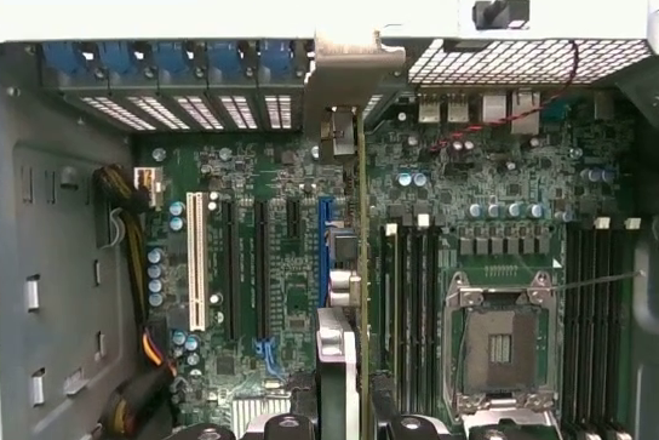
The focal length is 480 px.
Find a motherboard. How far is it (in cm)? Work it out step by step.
Pixel: (500, 224)
Opposite edges: (149, 275), (627, 265)
Span in pixels = √((627 - 149)² + (275 - 265)²) = 478 px
Physical span ≈ 31.3 cm
Distance from the camera = focal length · physical span / span in pixels = 480 · 31.3 / 478 = 31.4 cm
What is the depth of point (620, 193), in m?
0.313
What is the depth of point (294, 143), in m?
0.304
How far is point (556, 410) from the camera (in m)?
0.320
